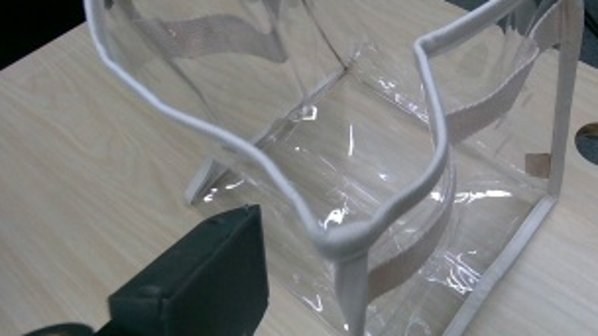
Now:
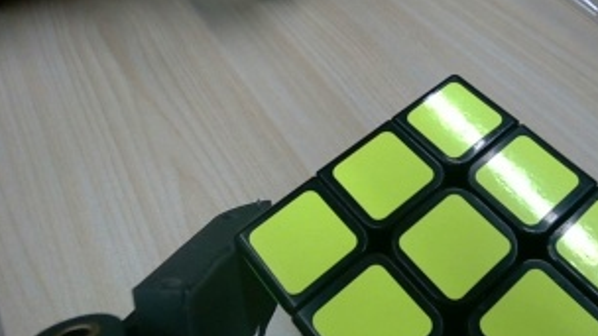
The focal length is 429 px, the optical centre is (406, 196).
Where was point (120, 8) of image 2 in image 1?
out of view
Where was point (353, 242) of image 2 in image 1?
out of view
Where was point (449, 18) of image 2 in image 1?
[147, 254]
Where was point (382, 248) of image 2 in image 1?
out of view
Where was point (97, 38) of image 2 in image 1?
out of view
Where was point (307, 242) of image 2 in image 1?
out of view
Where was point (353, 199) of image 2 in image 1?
out of view
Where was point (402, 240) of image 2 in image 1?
out of view
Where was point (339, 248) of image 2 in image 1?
out of view
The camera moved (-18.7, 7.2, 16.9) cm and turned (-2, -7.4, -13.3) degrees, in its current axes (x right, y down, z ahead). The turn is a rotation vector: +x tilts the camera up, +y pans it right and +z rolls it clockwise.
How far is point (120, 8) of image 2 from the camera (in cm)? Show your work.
Same point in image 1: out of view, so can't triangulate
Estimated depth ≈ 21.0 cm
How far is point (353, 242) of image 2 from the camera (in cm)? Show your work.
Same point in image 1: out of view, so can't triangulate
Estimated depth ≈ 7.0 cm
